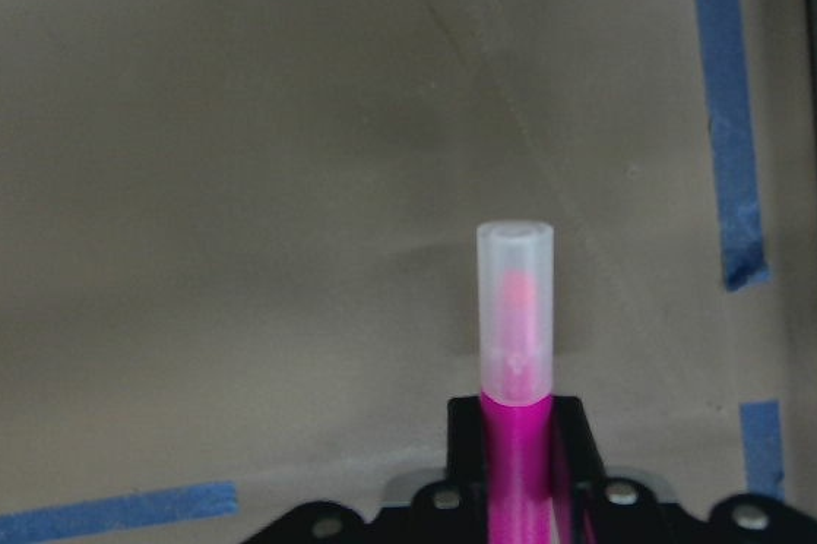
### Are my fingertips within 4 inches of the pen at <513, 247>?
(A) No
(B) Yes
(B)

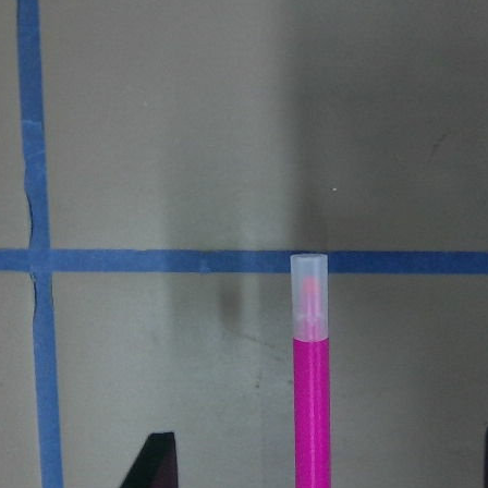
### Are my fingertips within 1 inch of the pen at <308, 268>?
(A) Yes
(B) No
(B)

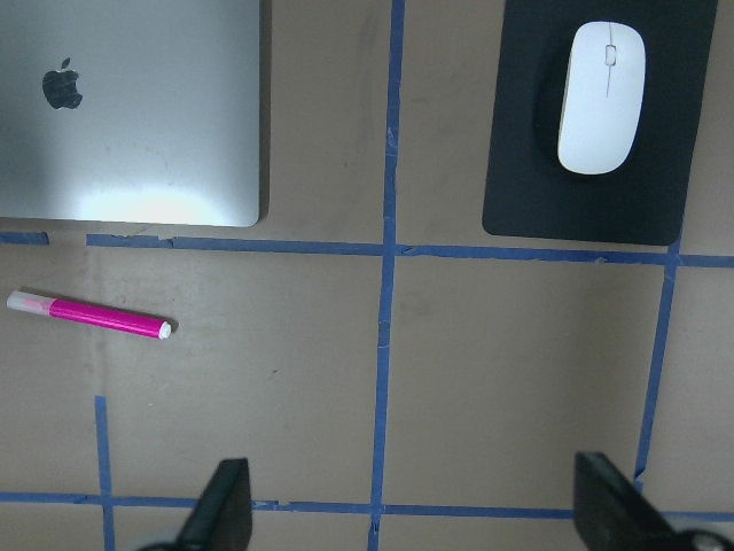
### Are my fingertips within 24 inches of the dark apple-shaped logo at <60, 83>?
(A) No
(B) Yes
(B)

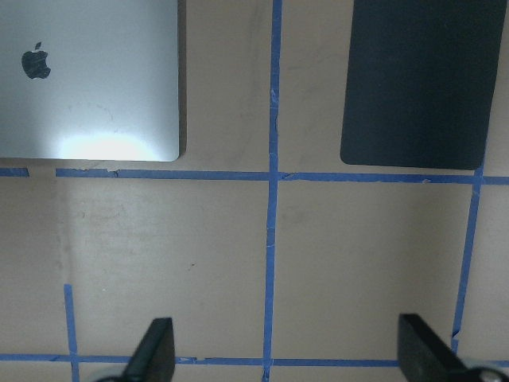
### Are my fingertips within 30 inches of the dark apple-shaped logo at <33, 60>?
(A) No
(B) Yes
(B)

